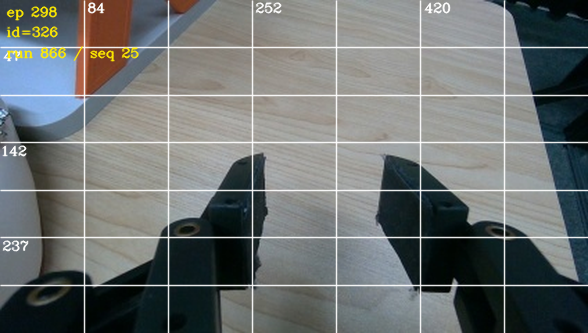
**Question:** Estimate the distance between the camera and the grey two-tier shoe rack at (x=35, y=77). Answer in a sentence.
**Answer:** In this image, the depth of the grey two-tier shoe rack at (x=35, y=77) is roughly 181 millimetres.

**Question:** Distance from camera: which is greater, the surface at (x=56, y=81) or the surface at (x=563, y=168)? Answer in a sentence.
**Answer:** Comparing how far the surface at (x=56, y=81) and the surface at (x=563, y=168) are from the camera, the farther is the surface at (x=563, y=168).

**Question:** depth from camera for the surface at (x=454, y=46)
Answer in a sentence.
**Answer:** The depth of the surface at (x=454, y=46) is 267 millimetres.

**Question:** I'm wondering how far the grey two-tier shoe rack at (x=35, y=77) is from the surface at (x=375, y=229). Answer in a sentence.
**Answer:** distance from the surface at (x=375, y=229) to the grey two-tier shoe rack at (x=35, y=77) is roughly 218 millimetres

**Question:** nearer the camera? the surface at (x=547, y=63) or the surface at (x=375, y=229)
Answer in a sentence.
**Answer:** When the surface at (x=547, y=63) and the surface at (x=375, y=229) are compared by distance to the camera, the closer is the surface at (x=375, y=229).

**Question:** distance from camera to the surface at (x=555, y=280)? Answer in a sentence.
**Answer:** The distance from the camera to the surface at (x=555, y=280) is 54 millimetres.

